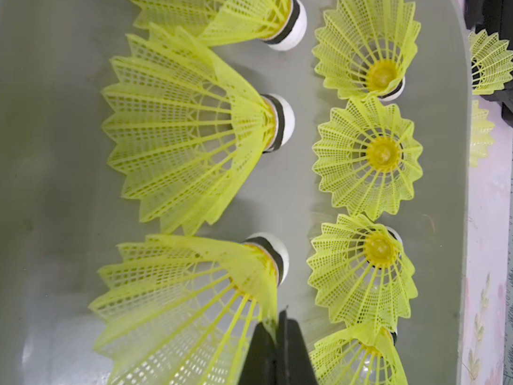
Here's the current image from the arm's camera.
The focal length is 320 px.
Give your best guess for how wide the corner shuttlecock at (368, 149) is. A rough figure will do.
6 centimeters
